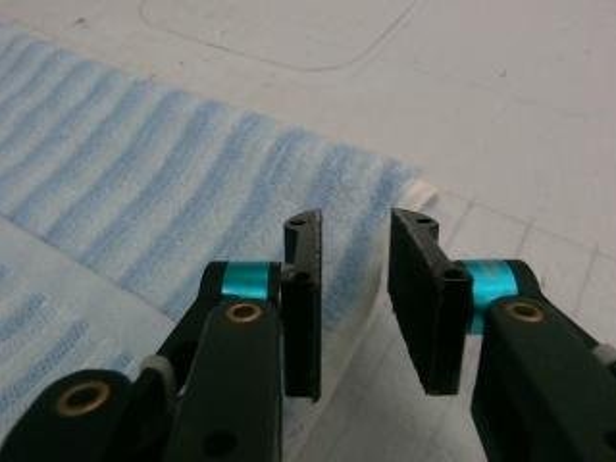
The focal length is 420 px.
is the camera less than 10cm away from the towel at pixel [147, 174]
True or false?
false

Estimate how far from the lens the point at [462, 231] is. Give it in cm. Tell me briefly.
13.4cm from the camera.

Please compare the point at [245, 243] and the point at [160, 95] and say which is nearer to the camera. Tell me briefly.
The point at [245, 243] sits closer.

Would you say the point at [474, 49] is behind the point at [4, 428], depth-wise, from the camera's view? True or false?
true

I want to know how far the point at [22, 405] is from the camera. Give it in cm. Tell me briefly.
Roughly 11.5cm.

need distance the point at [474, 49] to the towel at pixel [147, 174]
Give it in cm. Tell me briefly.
Straight line: 15.2cm.

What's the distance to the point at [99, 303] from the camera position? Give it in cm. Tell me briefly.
Looks like 13.1cm.

